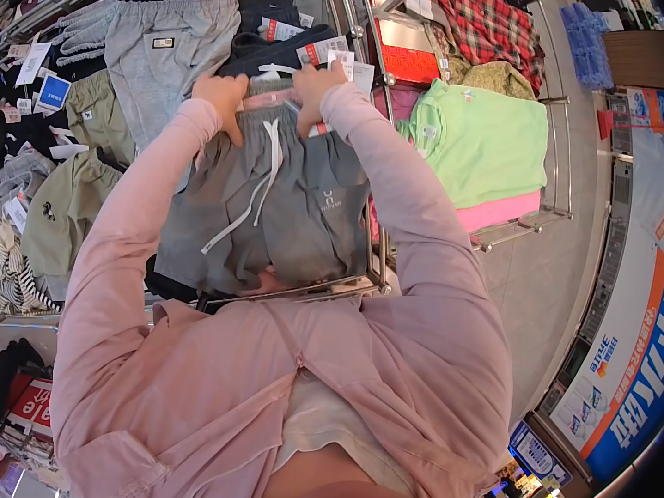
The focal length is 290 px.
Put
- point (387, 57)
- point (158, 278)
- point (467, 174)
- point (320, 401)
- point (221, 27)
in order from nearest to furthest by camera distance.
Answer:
point (320, 401) → point (221, 27) → point (387, 57) → point (158, 278) → point (467, 174)

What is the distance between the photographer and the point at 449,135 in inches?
22.38

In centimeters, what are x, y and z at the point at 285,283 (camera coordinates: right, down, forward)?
(-9.7, 7.5, 59.9)

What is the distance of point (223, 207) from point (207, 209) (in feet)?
0.102

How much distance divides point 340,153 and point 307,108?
0.099m

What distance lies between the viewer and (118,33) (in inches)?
10.72

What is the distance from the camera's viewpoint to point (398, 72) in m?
0.458

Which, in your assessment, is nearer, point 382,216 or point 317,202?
point 382,216

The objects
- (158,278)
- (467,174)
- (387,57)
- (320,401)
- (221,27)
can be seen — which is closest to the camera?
(320,401)

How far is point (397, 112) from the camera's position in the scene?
0.574 metres

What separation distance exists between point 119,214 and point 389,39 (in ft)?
1.720

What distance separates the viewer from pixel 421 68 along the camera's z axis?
46.9 cm

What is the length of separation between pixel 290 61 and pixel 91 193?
44.5 cm

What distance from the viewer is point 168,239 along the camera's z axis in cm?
51.2

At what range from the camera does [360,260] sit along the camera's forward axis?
0.617 m

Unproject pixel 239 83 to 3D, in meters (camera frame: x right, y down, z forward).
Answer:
(-0.129, -0.244, 0.351)

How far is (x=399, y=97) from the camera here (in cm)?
56.1

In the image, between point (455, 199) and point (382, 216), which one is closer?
point (382, 216)

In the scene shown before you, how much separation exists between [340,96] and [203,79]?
0.705ft

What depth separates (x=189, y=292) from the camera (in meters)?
0.557

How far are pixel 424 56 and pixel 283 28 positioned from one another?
28.8 cm

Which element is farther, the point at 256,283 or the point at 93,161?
the point at 256,283

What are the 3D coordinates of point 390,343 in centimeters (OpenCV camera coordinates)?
(6.5, 10.1, 29.2)
